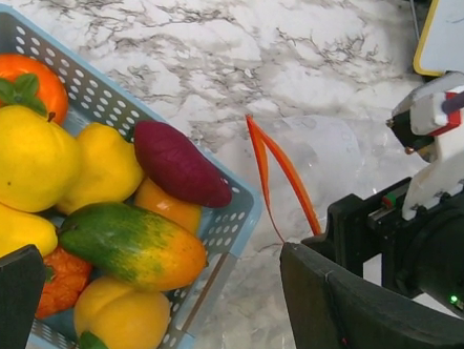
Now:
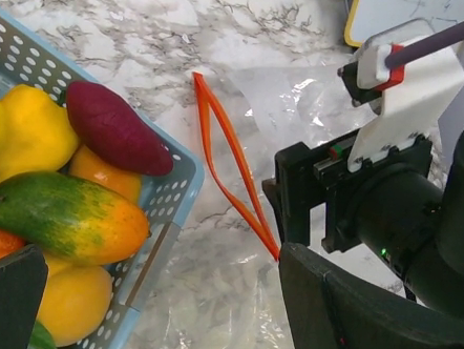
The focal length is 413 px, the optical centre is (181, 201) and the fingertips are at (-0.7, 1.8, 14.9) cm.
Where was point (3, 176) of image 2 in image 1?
[76, 205]
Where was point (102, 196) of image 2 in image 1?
[163, 226]
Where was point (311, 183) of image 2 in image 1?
[366, 234]
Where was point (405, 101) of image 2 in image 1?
[459, 146]
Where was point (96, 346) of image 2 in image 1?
out of view
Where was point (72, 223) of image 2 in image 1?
[135, 251]
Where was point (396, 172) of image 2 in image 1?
[451, 218]
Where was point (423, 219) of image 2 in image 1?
out of view
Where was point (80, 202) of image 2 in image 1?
[143, 232]
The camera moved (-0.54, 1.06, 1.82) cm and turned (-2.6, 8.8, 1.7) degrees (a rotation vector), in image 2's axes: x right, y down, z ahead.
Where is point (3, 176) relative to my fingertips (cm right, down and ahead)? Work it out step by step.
Same point in image 1: (76, 205)
Lens distortion: small
With the camera's turn undone = (76, 205) rotated by (2.6, -8.8, -1.7) degrees = (5, 190)
Disparity in y = 190 − 176 = 14 px
Pixels from centre = 190 − 201 = -11 px
Depth = (focal length × move down − pixels from centre × move ahead) / disparity = (413 × 1.06 − (-11) × 1.82) / 14 = (437.78 − (-20.02)) / 14 = 457.8 / 14 = 32.7 cm
Right of the camera = (x − centre x) × depth / focal length = (3 − 181) × 32.7 / 413 = -14.1 cm
Down from the camera = (y − centre y) × depth / focal length = (176 − 201) × 32.7 / 413 = -2.0 cm
Offset = (right, down, depth) − fingertips = (-14.1, -2.0, 32.7) − (-0.7, 1.8, 14.9) = (-13.4, -3.8, 17.8) cm
If I closed now, would that point be between the fingertips? no
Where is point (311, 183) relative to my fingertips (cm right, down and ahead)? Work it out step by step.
Same point in image 1: (366, 234)
Lens distortion: too large to triangulate
Estimated depth ≈ 27.8 cm
Right of the camera = (x − centre x) × depth / focal length = (311 − 181) × 27.8 / 413 = 8.8 cm
Down from the camera = (y − centre y) × depth / focal length = (183 − 201) × 27.8 / 413 = -1.2 cm
Offset = (right, down, depth) − fingertips = (8.8, -1.2, 27.8) − (-0.7, 1.8, 14.9) = (9.5, -3.0, 12.9) cm
If I closed now, would that point be between the fingertips? no
